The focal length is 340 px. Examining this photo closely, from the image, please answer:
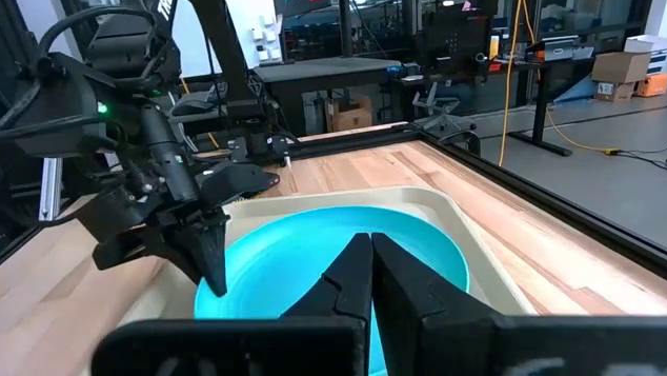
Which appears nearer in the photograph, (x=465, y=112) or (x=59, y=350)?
(x=59, y=350)

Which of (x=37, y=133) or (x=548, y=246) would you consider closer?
(x=37, y=133)

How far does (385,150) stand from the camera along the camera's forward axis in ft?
2.417

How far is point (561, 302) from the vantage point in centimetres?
29.8

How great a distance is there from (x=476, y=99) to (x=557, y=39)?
125.5cm

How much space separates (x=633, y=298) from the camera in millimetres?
292

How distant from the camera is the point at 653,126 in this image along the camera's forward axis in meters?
3.214

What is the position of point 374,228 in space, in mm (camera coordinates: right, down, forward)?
(48, 48, 405)

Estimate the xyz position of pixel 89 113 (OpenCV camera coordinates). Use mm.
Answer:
(-179, -55, 252)

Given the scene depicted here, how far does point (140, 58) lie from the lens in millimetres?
300

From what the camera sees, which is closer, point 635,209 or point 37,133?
point 37,133

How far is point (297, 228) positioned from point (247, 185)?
0.351 ft

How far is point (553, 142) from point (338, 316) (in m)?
3.729

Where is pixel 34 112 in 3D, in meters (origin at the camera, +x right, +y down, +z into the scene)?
(-0.221, -0.056, 0.254)

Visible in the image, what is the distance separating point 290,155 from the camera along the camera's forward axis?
741mm

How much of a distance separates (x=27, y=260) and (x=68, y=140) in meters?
0.338

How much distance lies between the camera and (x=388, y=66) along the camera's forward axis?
1.121 metres

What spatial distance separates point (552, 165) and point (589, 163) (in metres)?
0.281

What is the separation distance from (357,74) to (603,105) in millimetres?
4368

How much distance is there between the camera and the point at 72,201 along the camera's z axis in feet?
2.172

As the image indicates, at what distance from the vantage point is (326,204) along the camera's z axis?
50.7 cm

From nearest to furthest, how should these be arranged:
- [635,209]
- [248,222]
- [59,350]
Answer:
[59,350]
[248,222]
[635,209]

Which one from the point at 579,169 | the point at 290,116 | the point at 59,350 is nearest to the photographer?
the point at 59,350
